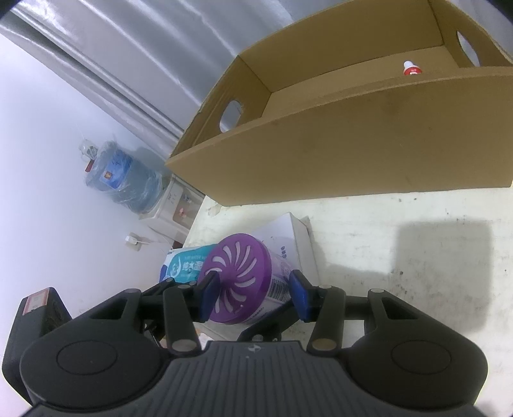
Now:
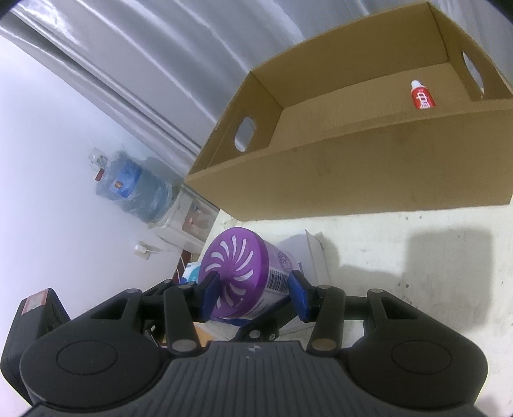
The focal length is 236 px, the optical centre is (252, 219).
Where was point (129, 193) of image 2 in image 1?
[119, 184]
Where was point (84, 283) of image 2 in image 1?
[75, 275]
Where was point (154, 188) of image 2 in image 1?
[144, 178]
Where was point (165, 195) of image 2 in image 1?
[155, 185]
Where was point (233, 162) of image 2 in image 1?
[214, 140]
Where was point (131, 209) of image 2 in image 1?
[121, 200]
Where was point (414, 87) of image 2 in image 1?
[406, 67]
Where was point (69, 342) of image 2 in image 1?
on the gripper
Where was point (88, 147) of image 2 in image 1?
[78, 138]
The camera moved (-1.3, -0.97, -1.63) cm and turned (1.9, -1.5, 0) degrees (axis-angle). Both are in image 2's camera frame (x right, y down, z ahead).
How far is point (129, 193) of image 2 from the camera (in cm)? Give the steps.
In image 1: (119, 184)
Lens distortion: too large to triangulate
Estimated depth ≈ 107.9 cm
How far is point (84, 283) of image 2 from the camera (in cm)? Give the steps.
In image 1: (75, 275)
Lens distortion: too large to triangulate
Estimated depth ≈ 104.3 cm
